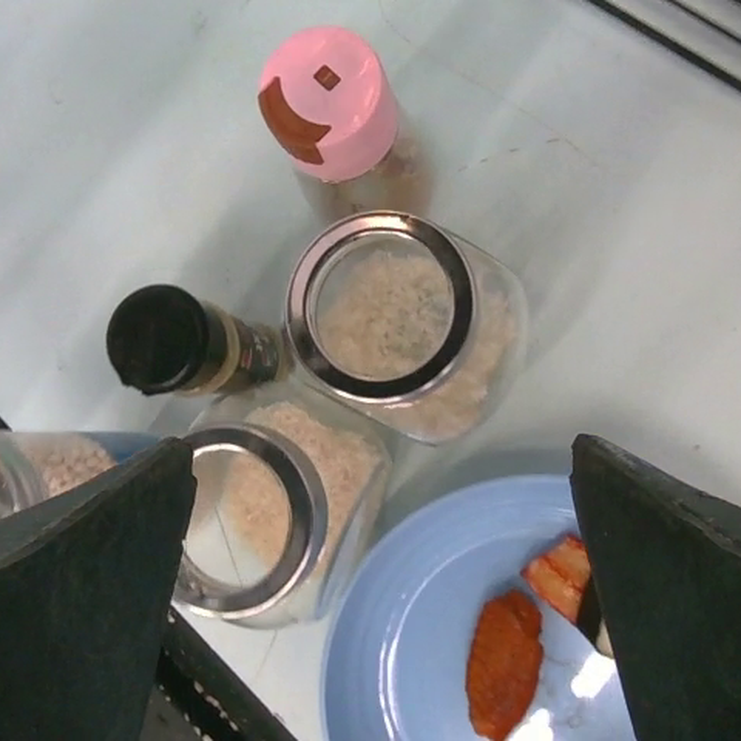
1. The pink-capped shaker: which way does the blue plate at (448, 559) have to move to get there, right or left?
Left
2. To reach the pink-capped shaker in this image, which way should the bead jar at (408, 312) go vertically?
Up
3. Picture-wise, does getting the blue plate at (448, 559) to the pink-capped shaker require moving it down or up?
Up
